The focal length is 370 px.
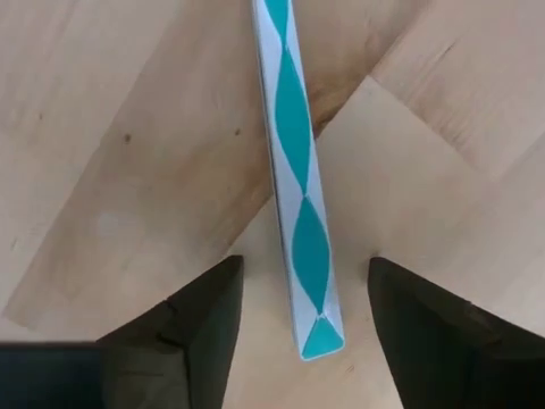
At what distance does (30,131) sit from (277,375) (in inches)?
4.27

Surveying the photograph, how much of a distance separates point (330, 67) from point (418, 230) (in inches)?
2.07

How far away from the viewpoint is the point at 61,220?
0.110 metres

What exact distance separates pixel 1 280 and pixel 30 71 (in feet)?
0.222

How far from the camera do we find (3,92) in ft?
0.321

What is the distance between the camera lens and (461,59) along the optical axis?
0.091 metres

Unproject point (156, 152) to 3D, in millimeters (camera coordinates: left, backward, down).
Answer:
(32, -102, -14)

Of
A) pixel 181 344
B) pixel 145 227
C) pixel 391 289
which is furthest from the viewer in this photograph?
pixel 145 227

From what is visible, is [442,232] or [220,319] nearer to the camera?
[220,319]

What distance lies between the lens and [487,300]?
114 millimetres

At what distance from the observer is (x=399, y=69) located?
0.303ft

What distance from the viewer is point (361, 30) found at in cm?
9.0

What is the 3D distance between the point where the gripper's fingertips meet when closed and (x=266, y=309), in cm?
2.2

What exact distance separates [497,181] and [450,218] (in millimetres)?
16

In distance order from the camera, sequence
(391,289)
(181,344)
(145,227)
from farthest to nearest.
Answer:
1. (145,227)
2. (391,289)
3. (181,344)

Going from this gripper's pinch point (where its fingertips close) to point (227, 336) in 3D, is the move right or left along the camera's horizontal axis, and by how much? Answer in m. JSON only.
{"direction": "left", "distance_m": 0.023}

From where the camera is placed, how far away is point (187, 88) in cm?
9.6

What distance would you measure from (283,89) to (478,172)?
59 millimetres

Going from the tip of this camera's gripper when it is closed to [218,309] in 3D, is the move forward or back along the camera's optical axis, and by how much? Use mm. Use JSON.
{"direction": "back", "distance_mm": 34}

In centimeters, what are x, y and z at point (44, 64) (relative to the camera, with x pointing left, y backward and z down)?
(5.9, -9.5, -3.6)

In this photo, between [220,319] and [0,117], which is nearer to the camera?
[220,319]

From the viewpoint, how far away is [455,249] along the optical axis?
0.109m

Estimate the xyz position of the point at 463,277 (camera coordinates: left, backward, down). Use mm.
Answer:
(-59, -112, 23)

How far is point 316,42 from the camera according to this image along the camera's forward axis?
91 mm

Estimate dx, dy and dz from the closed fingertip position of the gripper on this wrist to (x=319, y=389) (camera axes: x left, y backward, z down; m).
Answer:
(-0.005, -0.021, 0.046)

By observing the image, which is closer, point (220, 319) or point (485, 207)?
point (220, 319)
